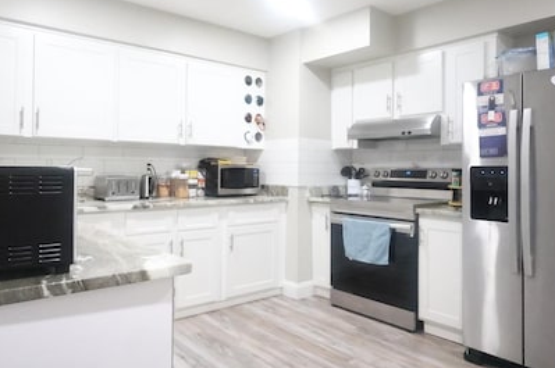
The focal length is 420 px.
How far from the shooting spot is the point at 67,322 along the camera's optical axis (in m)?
1.09

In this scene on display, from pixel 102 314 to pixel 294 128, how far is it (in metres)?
2.96

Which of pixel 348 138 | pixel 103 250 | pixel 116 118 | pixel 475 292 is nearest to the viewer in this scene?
pixel 103 250

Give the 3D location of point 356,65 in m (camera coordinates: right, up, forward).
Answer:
(0.72, 1.10, 3.90)

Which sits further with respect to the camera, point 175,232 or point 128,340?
point 175,232

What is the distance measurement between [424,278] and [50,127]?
9.38 feet

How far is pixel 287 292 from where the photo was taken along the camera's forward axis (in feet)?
12.8

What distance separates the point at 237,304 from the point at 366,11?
8.72 ft

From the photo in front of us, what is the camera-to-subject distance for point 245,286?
365 cm

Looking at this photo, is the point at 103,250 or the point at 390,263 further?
the point at 390,263

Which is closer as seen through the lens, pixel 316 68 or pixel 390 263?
pixel 390 263

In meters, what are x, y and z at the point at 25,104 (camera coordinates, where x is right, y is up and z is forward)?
(-1.74, 0.55, 2.73)

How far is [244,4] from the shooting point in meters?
3.28

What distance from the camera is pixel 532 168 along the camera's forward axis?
238 centimetres

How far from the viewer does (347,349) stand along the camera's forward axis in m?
2.78

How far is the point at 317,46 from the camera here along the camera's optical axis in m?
3.73

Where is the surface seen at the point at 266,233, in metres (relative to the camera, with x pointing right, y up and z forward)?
(-0.11, -0.45, 3.81)

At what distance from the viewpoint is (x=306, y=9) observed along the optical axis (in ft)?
11.2

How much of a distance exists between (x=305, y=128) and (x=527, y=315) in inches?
86.6

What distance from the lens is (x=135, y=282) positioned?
3.83ft

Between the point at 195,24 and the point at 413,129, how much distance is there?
206 cm

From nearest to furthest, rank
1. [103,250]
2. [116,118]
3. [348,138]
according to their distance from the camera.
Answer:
[103,250], [116,118], [348,138]

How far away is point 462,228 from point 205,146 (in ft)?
7.52
